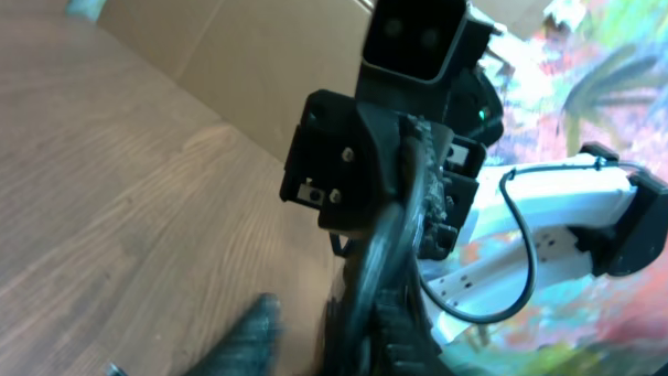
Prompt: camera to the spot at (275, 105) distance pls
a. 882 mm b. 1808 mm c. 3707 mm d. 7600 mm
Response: a

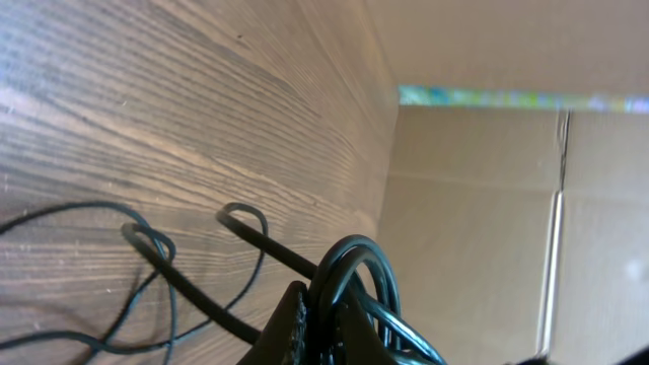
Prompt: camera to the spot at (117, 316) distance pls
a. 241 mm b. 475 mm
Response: a

